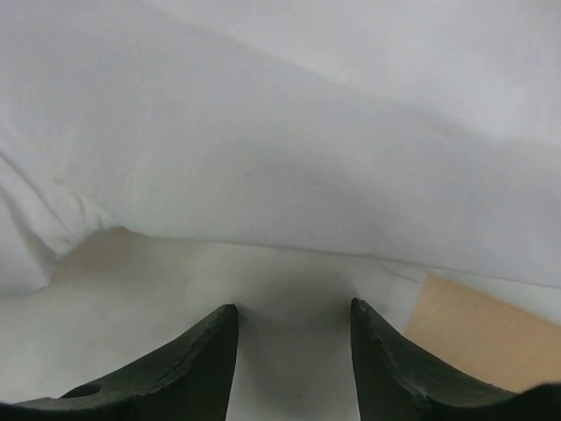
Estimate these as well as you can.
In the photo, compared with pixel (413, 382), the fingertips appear higher.
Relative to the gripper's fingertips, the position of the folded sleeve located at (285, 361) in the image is lower.
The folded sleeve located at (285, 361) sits 2cm from the gripper's fingertips.
